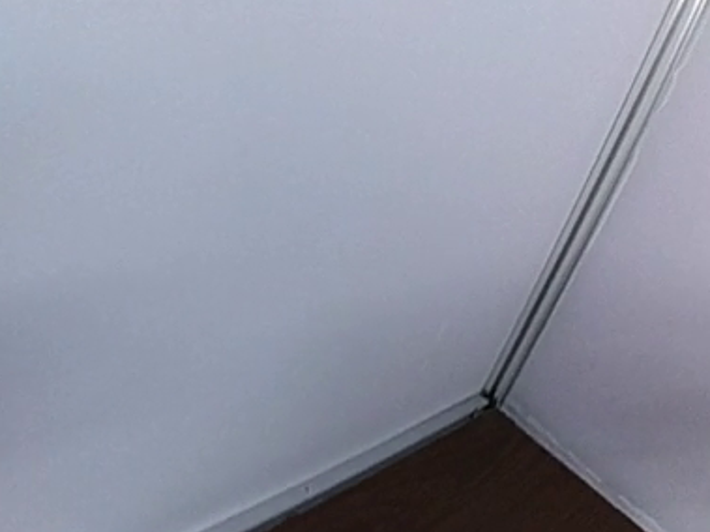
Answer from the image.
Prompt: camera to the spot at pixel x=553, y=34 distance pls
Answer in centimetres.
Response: around 53 centimetres

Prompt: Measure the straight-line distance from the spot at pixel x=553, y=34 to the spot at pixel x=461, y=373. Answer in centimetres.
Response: around 44 centimetres

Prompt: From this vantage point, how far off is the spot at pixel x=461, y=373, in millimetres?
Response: around 796 millimetres

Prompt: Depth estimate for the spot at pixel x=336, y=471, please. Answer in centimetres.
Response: around 67 centimetres

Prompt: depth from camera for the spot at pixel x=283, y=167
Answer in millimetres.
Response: around 409 millimetres

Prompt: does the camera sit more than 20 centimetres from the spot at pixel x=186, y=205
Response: yes

